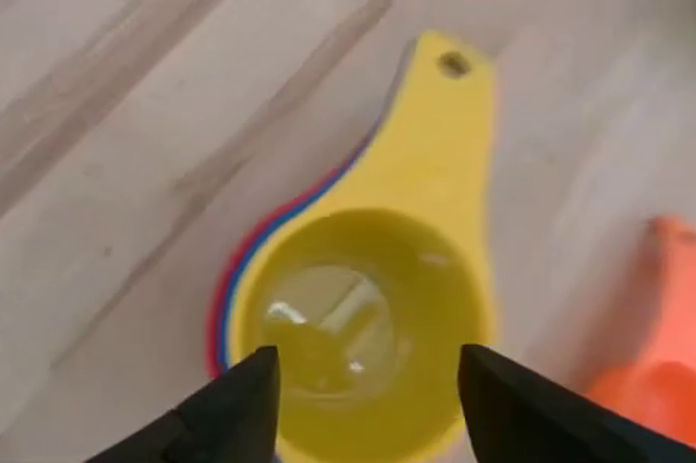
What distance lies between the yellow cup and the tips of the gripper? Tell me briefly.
Measured from the fingertips, the yellow cup is 0.076 metres away.
